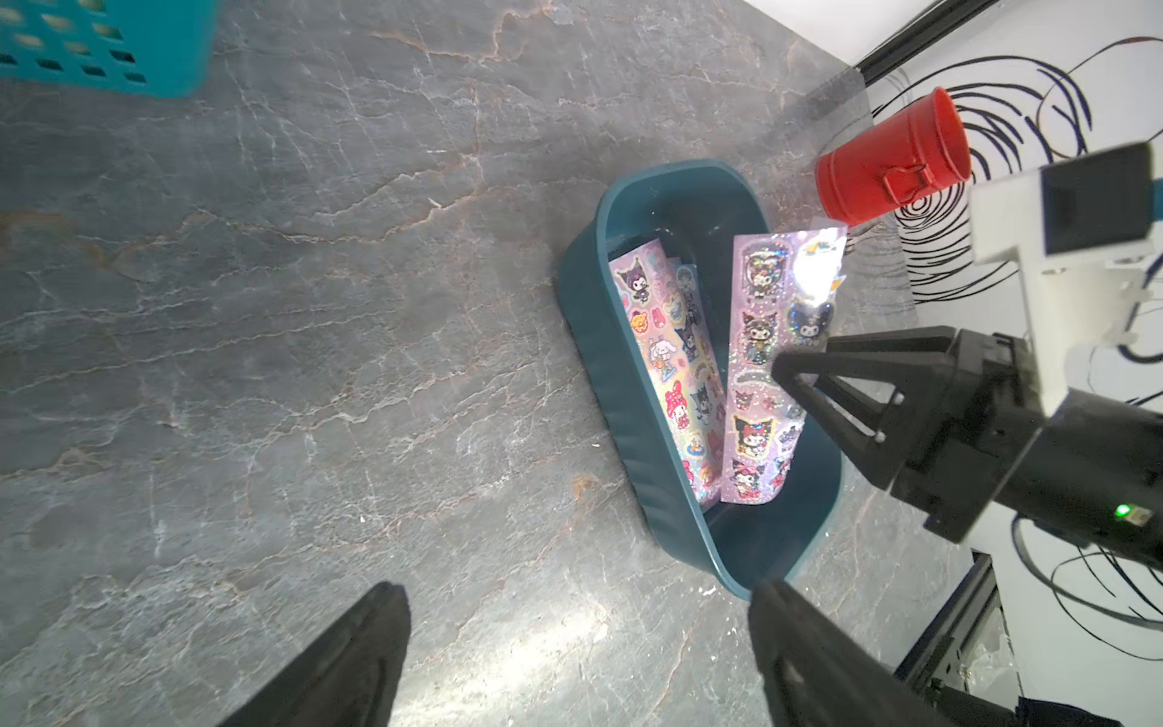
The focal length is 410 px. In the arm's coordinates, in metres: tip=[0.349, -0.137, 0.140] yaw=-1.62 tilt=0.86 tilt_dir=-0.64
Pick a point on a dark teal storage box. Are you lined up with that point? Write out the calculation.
Dark teal storage box: pixel (688, 203)
Going straight down, the gripper lands at: (432, 526)
Offset right in the image ≈ 0.160 m
Offset up in the image ≈ 0.205 m
Image right, in the arm's axes = (cos(yaw), sin(yaw)) = (cos(-1.62), sin(-1.62)) = (-0.049, -0.999)
Image up, in the arm's axes = (-sin(yaw), cos(yaw)) = (0.999, -0.049)
Move = offset right * image right + offset up * image up = 0.160 * (-0.049, -0.999) + 0.205 * (0.999, -0.049) = (0.197, -0.170) m
Goal = tip + move = (0.349, -0.137) + (0.197, -0.170) = (0.546, -0.307) m
Length of the move = sqrt(0.197^2 + (-0.170)^2) = 0.260 m
Lined up (within 0.02 m)? 0.260 >= 0.02, so no
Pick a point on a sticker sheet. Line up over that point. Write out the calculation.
Sticker sheet: pixel (785, 268)
Going straight down, the gripper lands at: (432, 526)
Offset right in the image ≈ 0.155 m
Offset up in the image ≈ 0.128 m
Image right, in the arm's axes = (cos(yaw), sin(yaw)) = (cos(-1.62), sin(-1.62)) = (-0.049, -0.999)
Image up, in the arm's axes = (-sin(yaw), cos(yaw)) = (0.999, -0.049)
Move = offset right * image right + offset up * image up = 0.155 * (-0.049, -0.999) + 0.128 * (0.999, -0.049) = (0.120, -0.161) m
Goal = tip + move = (0.349, -0.137) + (0.120, -0.161) = (0.469, -0.298) m
Length of the move = sqrt(0.120^2 + (-0.161)^2) = 0.201 m
Lined up already (within 0.02 m)? 0.201 >= 0.02, so no
